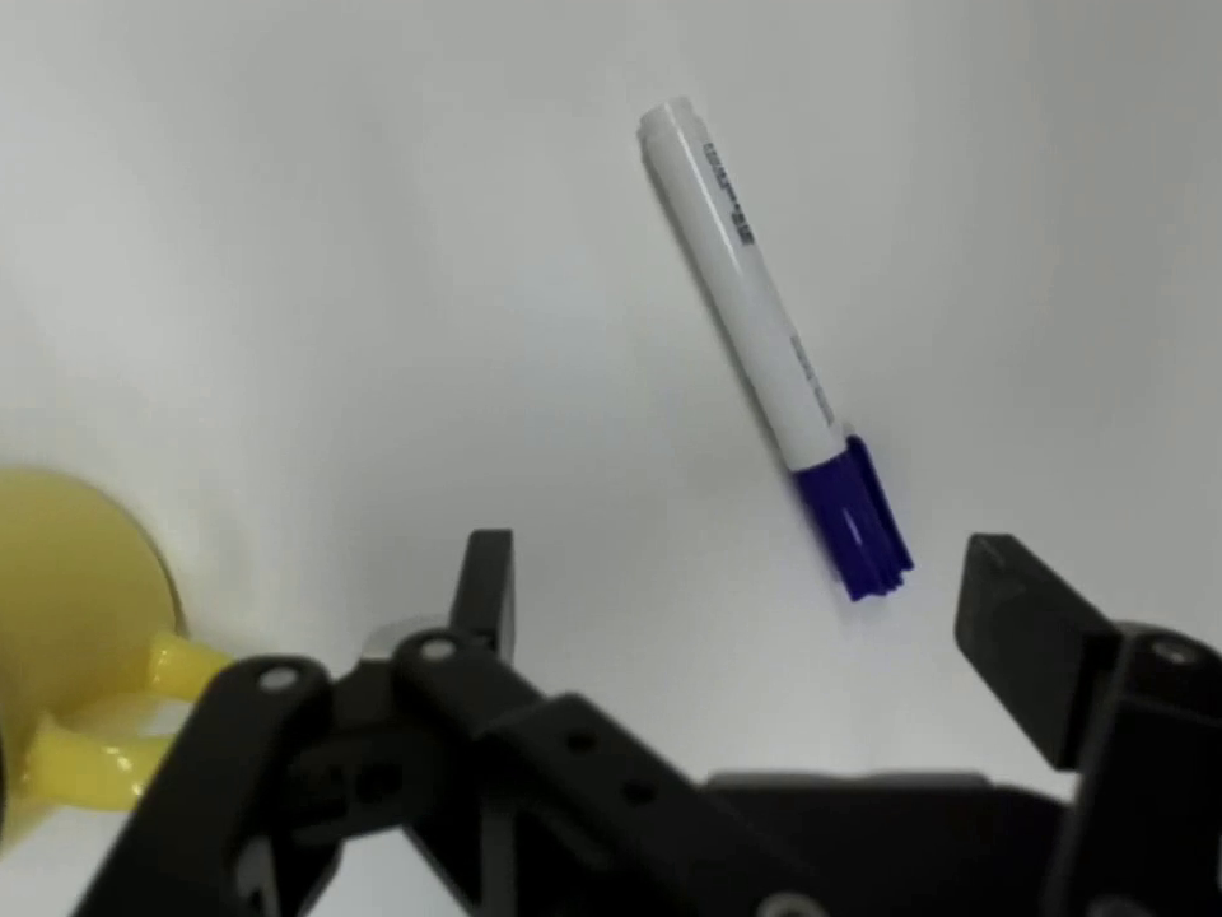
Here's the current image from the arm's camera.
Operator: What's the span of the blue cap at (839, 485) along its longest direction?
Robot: about 3.7 cm
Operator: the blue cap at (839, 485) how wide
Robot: about 1.9 cm
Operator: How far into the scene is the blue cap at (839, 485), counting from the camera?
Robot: about 23.5 cm
